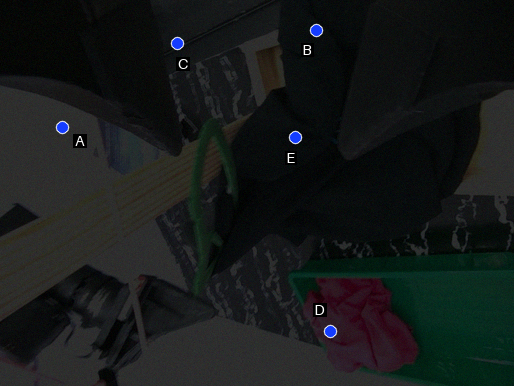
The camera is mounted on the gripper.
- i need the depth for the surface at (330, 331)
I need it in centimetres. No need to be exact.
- 55 cm
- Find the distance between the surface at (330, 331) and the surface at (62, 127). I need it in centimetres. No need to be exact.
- 81 cm
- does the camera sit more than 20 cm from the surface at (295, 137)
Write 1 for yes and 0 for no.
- 1
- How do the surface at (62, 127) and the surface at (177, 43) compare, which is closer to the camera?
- the surface at (177, 43)
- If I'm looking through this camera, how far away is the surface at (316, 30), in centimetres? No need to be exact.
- 37 cm
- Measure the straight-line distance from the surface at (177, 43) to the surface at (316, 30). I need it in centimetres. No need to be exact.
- 32 cm
